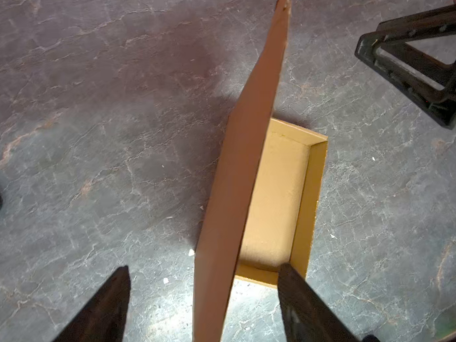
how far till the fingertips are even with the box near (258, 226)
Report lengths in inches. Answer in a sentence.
Along the tool axis, the box near (258, 226) sits beyond the tool tip by 7.3 inches.

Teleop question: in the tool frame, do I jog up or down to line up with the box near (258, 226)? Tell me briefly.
Shift down.

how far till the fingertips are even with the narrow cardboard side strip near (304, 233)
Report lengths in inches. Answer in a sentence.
Along the tool axis, the narrow cardboard side strip near (304, 233) sits beyond the tool tip by 6.8 inches.

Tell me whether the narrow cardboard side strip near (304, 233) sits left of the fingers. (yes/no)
No.

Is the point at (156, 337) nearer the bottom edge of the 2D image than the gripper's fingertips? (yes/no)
Yes.

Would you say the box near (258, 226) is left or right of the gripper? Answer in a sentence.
With respect to the fingers, the box near (258, 226) is located on the right.

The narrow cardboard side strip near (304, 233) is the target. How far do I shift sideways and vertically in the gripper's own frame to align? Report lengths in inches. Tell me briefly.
Go 5.8 inches to the right and 6.1 inches down.

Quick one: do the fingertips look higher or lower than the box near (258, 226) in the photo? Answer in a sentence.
The fingertips are lower in the photo.

